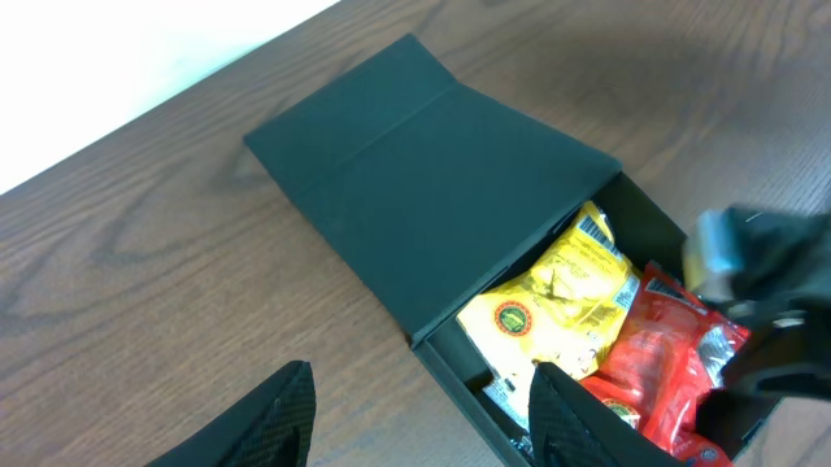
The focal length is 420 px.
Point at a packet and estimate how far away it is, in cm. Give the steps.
Location: (549, 317)
Endpoints: (520, 275), (597, 365)
Size in the image = √((597 − 520)² + (365 − 275)²) = 118 px
Real size ≈ 8.3 cm
Depth = focal length × real size / size in the image = 420 × 8.3 / 118 = 29.5 cm
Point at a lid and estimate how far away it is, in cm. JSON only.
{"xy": [431, 179], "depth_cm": 33.9}
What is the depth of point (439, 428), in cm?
32.3
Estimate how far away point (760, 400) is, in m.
0.264
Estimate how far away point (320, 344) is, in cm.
33.6
